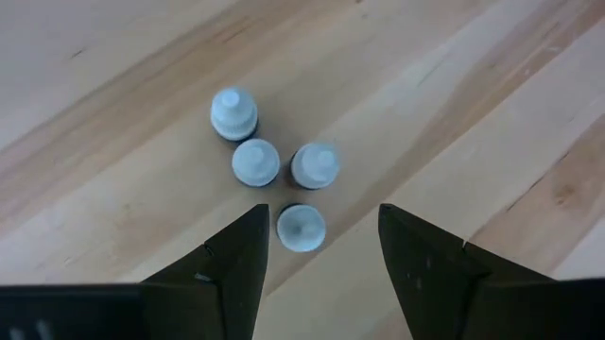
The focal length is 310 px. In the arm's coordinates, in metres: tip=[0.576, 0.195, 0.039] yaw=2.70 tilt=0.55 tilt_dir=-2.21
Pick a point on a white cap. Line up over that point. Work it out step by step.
White cap: at (301, 223)
Where the gripper would land: (326, 221)
Error right in the image ~ -0.010 m
Error up in the image ~ 0.000 m
Image right, in the arm's axes = (cos(yaw), sin(yaw)) = (cos(2.70), sin(2.70)) = (-0.904, 0.427)
Image up, in the arm's axes = (-sin(yaw), cos(yaw)) = (-0.427, -0.904)
Move = error right * image right + error up * image up = -0.010 * (-0.904, 0.427) + 0.000 * (-0.427, -0.904) = (0.009, -0.004) m
New position = tip + move = (0.576, 0.195) + (0.009, -0.004) = (0.585, 0.191) m
Distance to move = sqrt(0.009**2 + (-0.004)**2) = 0.010 m
Lined up already (within 0.02 m)? 0.010 < 0.02, so yes
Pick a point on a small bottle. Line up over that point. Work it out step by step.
Small bottle: at (233, 111)
Where the gripper would land: (326, 221)
Error right in the image ~ -0.034 m
Error up in the image ~ 0.037 m
Image right, in the arm's axes = (cos(yaw), sin(yaw)) = (cos(2.70), sin(2.70)) = (-0.904, 0.427)
Image up, in the arm's axes = (-sin(yaw), cos(yaw)) = (-0.427, -0.904)
Move = error right * image right + error up * image up = -0.034 * (-0.904, 0.427) + 0.037 * (-0.427, -0.904) = (0.015, -0.048) m
New position = tip + move = (0.576, 0.195) + (0.015, -0.048) = (0.591, 0.147) m
Distance to move = sqrt(0.015**2 + (-0.048)**2) = 0.050 m
Lined up already (within 0.02 m)? 0.050 >= 0.02, so no
